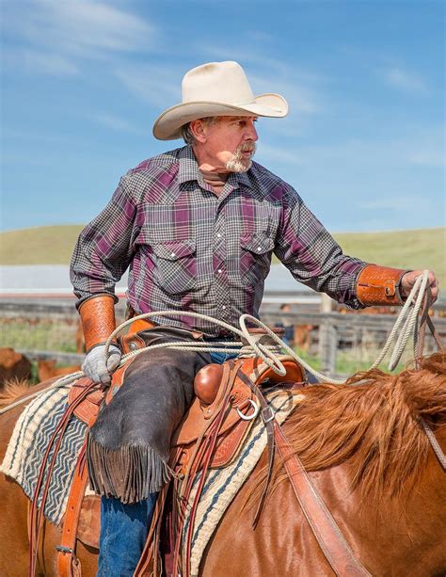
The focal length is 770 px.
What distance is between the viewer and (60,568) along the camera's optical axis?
3.22 metres

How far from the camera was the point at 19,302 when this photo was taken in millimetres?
15258

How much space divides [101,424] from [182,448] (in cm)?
33

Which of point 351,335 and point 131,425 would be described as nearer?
point 131,425

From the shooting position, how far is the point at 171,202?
3.49 m

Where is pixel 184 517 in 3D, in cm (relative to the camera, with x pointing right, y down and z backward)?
(-14, 87, -290)

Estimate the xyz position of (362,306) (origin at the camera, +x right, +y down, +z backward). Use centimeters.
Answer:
(67, 9, -367)

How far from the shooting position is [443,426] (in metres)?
2.65

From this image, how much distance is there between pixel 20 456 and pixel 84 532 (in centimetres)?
55

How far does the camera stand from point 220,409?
2982 millimetres

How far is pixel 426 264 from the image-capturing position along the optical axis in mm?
53844

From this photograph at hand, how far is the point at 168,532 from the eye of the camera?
9.68ft

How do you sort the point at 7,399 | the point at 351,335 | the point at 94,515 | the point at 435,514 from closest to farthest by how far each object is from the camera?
the point at 435,514, the point at 94,515, the point at 7,399, the point at 351,335

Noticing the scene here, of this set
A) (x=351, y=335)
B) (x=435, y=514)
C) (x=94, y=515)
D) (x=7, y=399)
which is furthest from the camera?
(x=351, y=335)

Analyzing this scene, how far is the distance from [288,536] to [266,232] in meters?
1.41

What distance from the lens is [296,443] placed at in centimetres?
287

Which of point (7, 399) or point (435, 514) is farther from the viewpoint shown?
point (7, 399)

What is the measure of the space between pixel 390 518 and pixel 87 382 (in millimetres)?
1562

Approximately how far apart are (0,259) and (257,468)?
71.3m

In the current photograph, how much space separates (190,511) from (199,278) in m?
1.03

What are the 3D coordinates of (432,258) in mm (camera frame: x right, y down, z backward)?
(15956, -2295, -58375)

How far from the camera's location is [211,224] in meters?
3.44

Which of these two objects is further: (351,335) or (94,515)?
(351,335)
